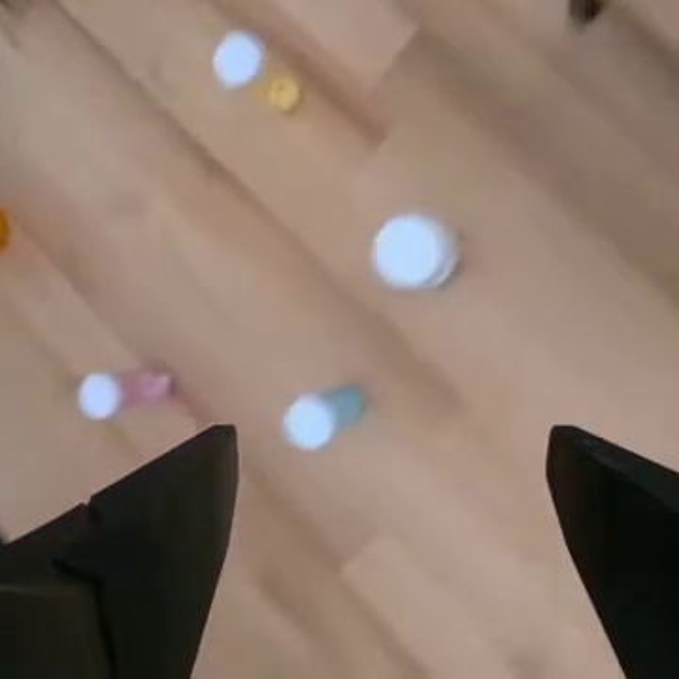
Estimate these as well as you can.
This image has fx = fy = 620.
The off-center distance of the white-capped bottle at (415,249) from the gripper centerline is 24 millimeters to the right.
